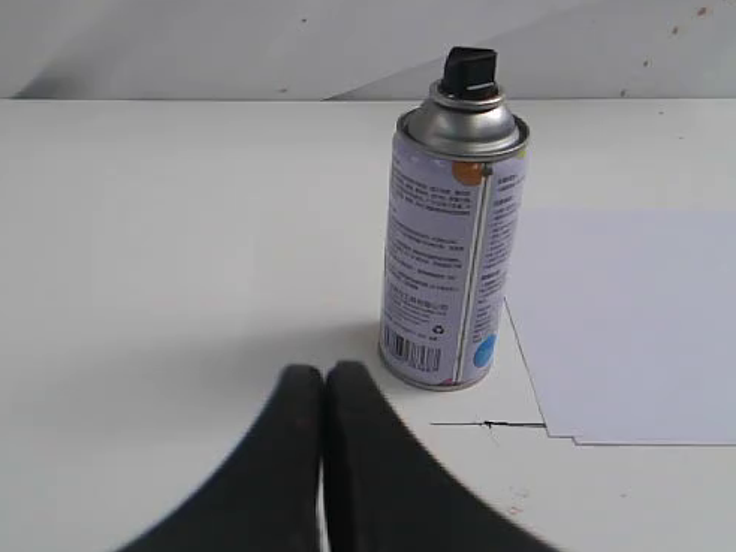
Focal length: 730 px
Give the true size of the spray can at x=452, y=247 along its longest axis. [cm] A rough figure will do. Number only. Answer: 16
Can the hand, opened 10 cm, get around the spray can at x=452, y=247? (yes/no) Answer: Yes
Say the depth of the spray can at x=452, y=247. [cm] A rough figure will do. Number only. Answer: 32
the depth at the paper at x=666, y=323? [cm] A rough figure will do. Number only. Answer: 42
need distance the paper at x=666, y=323 to the spray can at x=452, y=247
[cm] A rough figure will do. Number only. Answer: 17
